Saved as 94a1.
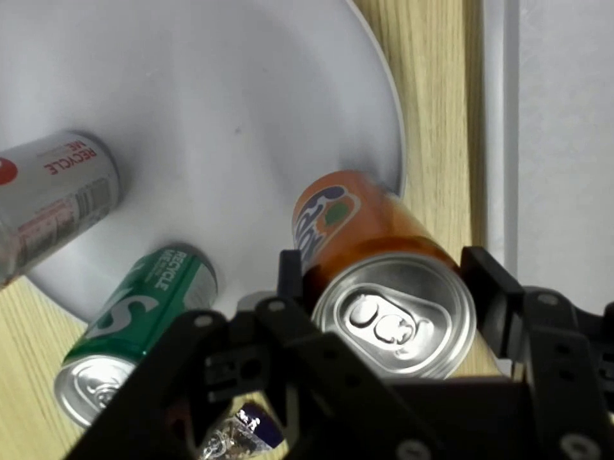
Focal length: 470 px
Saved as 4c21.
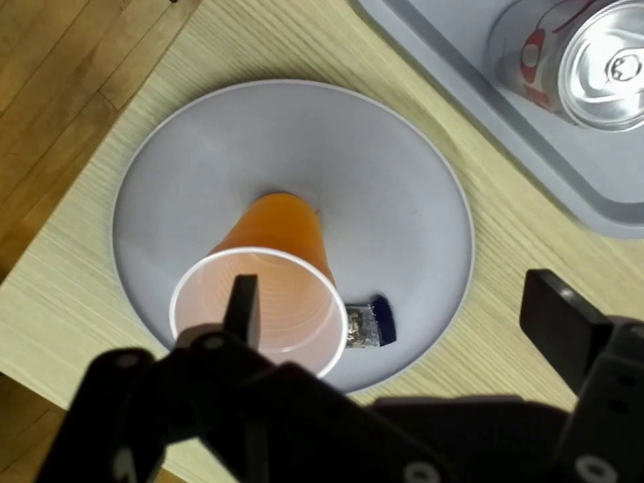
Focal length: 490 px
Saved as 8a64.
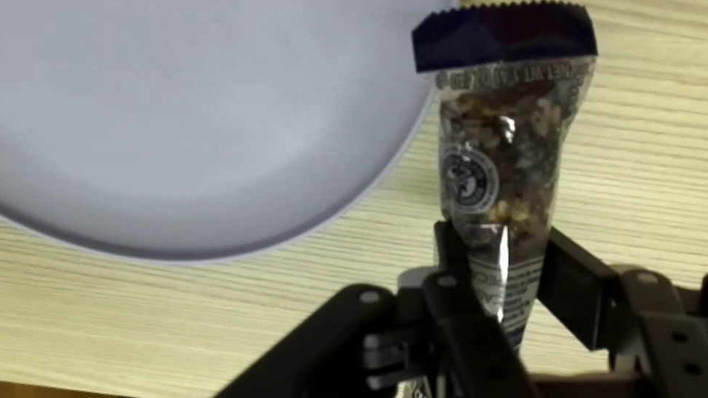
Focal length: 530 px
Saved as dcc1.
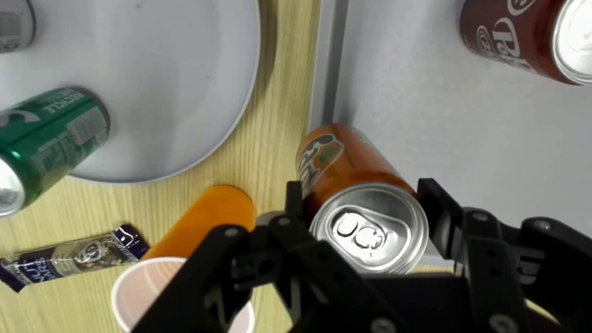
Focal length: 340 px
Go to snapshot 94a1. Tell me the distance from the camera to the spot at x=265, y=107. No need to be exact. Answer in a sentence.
Relative to the camera, the spot at x=265, y=107 sits at a depth of 259 millimeters.

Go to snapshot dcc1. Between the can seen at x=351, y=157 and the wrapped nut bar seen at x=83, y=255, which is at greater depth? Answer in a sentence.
Of the can seen at x=351, y=157 and the wrapped nut bar seen at x=83, y=255, the more distant from the viewpoint is the wrapped nut bar.

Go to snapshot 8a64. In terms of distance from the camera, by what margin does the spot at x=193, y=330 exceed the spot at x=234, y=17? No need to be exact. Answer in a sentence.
How much farther the spot at x=193, y=330 is than the spot at x=234, y=17 from the camera: 102 millimeters.

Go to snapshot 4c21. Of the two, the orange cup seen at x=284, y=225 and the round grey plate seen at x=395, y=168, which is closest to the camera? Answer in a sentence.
Of the round grey plate seen at x=395, y=168 and the orange cup seen at x=284, y=225, the one nearer the lens is the orange cup.

